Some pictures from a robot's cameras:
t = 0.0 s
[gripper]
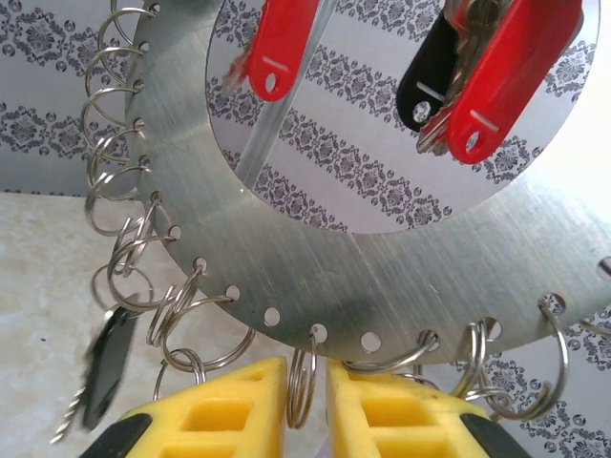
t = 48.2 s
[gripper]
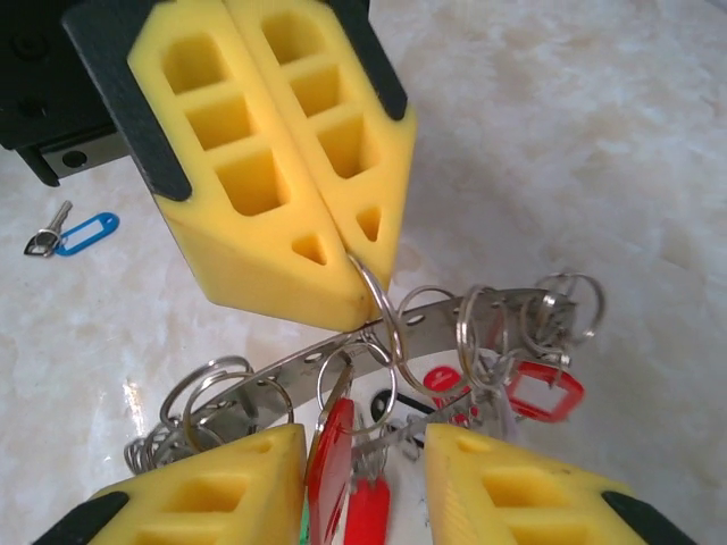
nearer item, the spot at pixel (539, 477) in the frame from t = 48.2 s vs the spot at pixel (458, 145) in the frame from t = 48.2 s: the spot at pixel (539, 477) in the frame from t = 48.2 s
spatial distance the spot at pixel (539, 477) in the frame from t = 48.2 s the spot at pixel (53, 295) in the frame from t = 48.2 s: 34.3 cm
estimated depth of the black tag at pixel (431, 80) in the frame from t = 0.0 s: 11.1 cm
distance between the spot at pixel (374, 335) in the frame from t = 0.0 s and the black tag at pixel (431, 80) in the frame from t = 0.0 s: 7.8 cm
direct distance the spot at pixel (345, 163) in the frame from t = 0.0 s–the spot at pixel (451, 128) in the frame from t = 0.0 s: 62.8 cm
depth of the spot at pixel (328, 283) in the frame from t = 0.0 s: 8.1 cm
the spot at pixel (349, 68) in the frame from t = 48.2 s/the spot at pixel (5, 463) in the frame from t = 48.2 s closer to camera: the spot at pixel (349, 68) in the frame from t = 48.2 s
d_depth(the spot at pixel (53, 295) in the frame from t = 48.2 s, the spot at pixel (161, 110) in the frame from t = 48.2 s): 23.7 cm
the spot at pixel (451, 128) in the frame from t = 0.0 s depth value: 10.1 cm
